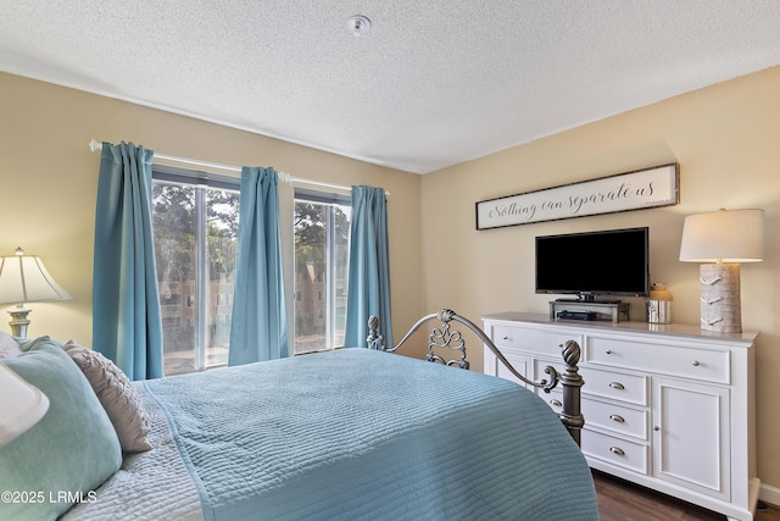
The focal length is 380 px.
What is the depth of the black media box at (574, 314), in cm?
265.9
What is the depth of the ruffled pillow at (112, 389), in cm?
110.8
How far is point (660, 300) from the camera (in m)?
2.430
